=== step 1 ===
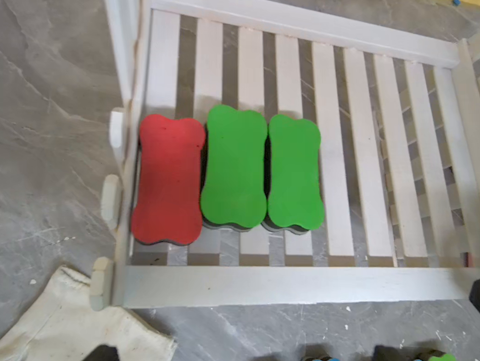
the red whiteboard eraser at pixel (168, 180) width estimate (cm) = 3.3
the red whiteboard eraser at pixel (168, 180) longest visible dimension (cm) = 6.6
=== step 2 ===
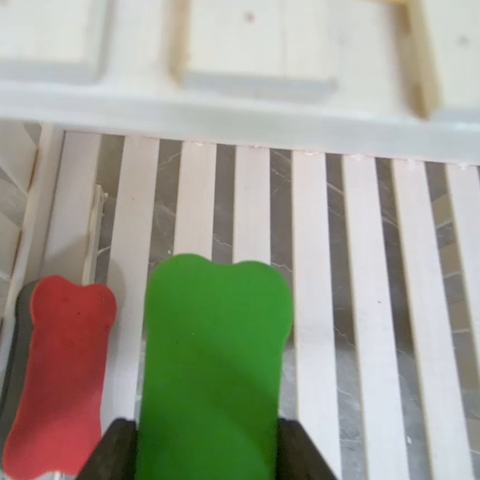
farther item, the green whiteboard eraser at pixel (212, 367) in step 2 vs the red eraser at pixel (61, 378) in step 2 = red eraser
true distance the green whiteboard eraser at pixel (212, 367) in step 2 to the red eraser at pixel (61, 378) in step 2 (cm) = 8.5
